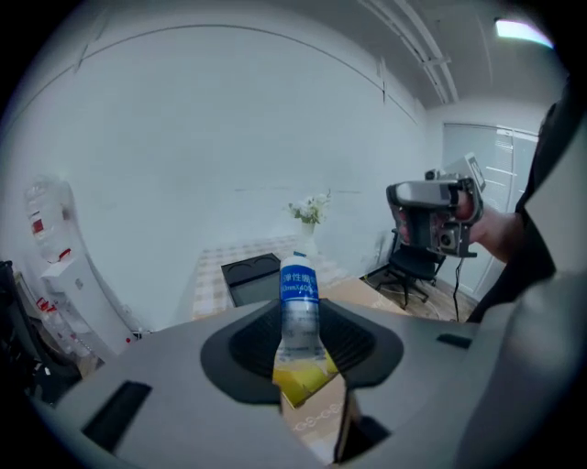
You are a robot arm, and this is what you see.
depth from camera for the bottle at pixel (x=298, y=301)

About 10.7 cm.

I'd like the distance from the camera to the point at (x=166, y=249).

About 62.5 cm.

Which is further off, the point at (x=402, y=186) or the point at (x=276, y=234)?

The point at (x=276, y=234).

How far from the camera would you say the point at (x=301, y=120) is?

About 71.0 cm.

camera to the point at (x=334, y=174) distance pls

About 94.3 cm.

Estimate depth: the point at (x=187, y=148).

About 52.3 cm.

